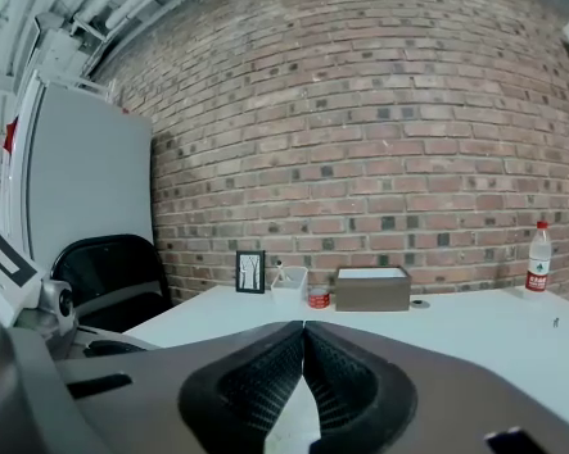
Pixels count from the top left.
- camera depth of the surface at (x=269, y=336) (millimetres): 90
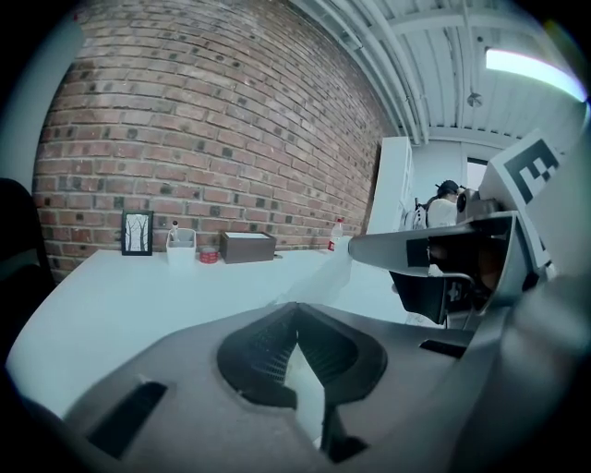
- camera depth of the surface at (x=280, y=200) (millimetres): 664
